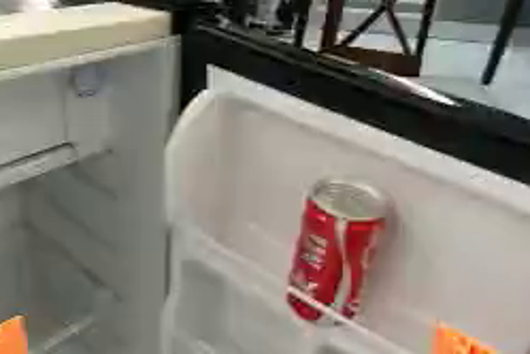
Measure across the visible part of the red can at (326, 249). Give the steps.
Physical span ≈ 5.4 cm
Edges: (296, 242), (370, 261)
Apparent span = √((370 − 296)² + (261 − 242)²) = 76 px
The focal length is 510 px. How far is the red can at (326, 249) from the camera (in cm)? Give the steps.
Depth = focal length × physical span / apparent span = 510 × 5.4 / 76 = 36.2 cm
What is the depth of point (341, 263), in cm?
35.7
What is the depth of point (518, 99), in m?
2.827
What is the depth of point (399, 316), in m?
0.399
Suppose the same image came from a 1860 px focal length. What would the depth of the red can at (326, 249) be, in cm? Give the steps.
Depth = focal length × physical span / apparent span = 1860 × 5.4 / 76 = 132.2 cm
